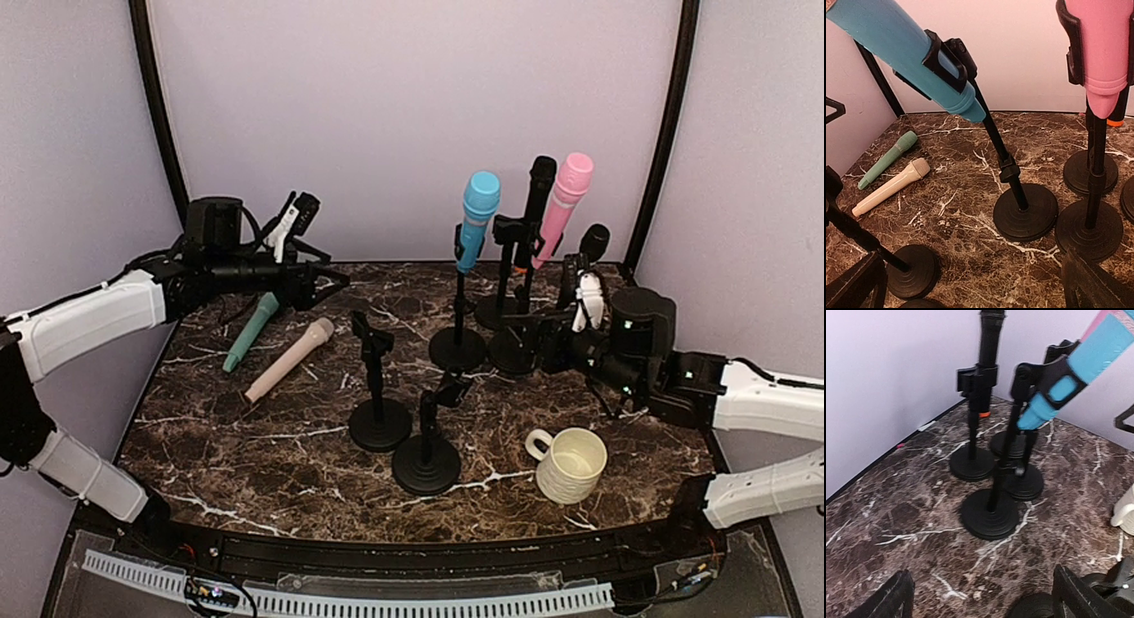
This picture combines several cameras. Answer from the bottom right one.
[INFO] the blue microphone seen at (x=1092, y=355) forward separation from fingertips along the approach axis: 12.4 cm.
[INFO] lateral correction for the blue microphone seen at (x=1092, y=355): Right.
